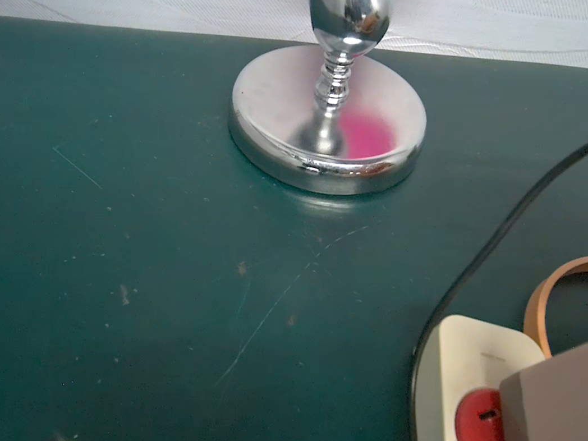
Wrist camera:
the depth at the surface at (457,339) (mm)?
~163 millimetres
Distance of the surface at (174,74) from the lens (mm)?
~315 millimetres
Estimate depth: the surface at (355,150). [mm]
~253 millimetres
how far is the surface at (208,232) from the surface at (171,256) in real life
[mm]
~26 millimetres
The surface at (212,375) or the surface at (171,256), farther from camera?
the surface at (171,256)
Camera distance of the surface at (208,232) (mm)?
~217 millimetres
